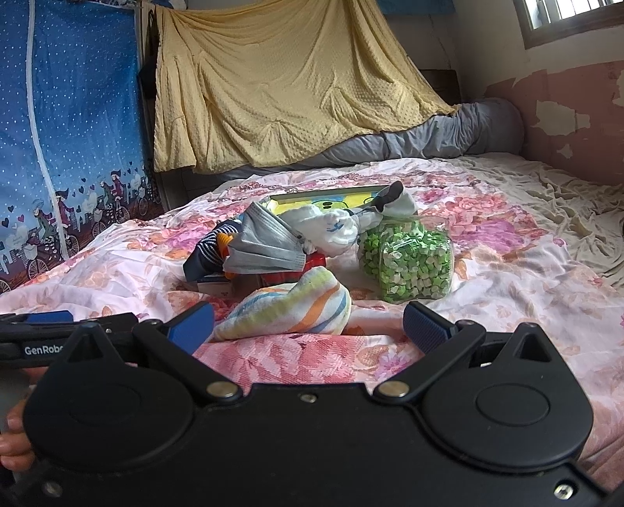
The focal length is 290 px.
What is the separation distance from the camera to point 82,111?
0.937m

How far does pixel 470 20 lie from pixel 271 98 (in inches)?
54.16

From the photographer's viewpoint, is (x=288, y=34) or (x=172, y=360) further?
(x=288, y=34)

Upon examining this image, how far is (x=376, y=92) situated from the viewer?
1294mm

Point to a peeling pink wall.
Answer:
(566, 117)

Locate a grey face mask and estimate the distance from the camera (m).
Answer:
(265, 246), 0.280 m

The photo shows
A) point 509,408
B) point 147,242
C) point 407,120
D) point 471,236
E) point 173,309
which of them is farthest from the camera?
point 407,120

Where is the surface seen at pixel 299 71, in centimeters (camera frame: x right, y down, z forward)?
(-9.2, -106.7, 157.7)

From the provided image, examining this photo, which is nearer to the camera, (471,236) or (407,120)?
(471,236)

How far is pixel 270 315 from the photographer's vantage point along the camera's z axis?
0.216 metres

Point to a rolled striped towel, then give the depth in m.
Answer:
(291, 308), 0.213 m

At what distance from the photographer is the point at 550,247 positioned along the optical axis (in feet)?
1.052

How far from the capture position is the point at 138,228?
2.053ft

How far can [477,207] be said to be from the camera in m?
0.508

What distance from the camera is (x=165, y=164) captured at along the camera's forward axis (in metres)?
1.416

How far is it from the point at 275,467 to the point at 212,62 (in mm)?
1978

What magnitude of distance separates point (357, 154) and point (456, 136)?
47.9 cm

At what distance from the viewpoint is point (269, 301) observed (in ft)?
0.720

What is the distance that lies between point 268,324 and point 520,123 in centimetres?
147.2

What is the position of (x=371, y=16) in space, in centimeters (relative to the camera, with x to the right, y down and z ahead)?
(36.2, -146.0, 143.3)

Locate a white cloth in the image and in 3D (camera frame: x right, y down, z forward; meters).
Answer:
(332, 228), at (0.018, -0.016, 0.305)
